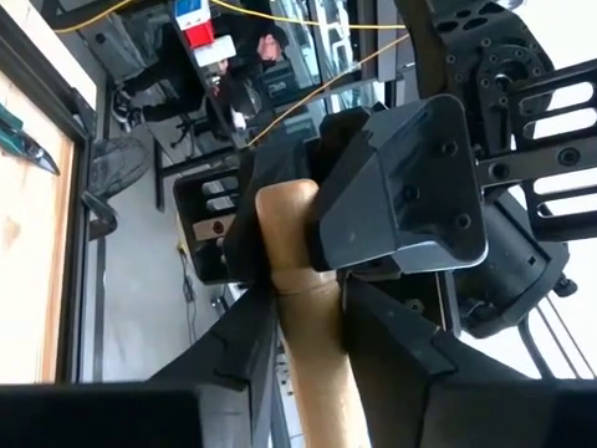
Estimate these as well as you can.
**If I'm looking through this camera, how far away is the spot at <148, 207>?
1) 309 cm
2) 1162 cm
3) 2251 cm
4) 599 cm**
1

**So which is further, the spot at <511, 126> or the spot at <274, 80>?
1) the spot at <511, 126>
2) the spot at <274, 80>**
2

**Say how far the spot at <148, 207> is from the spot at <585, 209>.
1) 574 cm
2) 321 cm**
2

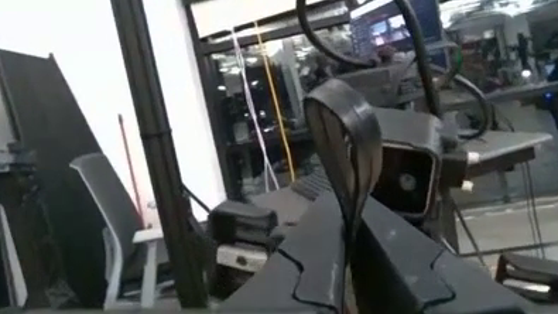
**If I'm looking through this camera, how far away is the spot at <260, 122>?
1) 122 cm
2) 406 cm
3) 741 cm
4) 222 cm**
2

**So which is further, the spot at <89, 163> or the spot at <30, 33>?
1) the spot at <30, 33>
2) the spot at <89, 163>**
1

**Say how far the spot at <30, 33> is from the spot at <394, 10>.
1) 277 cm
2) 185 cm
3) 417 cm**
1

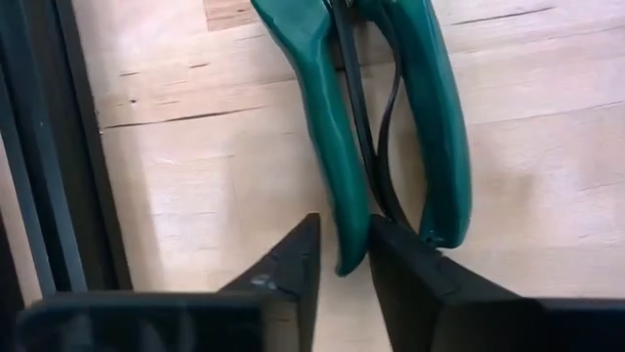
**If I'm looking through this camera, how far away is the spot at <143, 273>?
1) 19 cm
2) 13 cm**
2

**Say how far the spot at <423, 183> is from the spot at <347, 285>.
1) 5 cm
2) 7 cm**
1

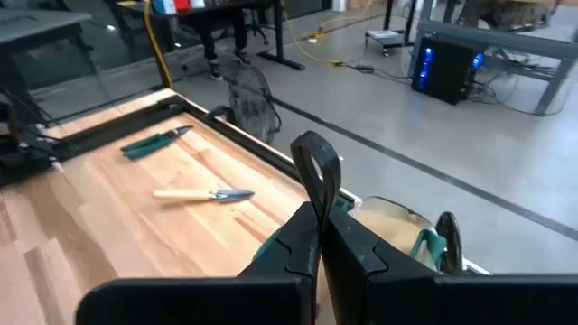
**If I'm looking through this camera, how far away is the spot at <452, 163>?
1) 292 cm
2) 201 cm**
2

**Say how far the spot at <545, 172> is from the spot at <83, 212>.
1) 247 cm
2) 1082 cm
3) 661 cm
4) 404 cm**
1

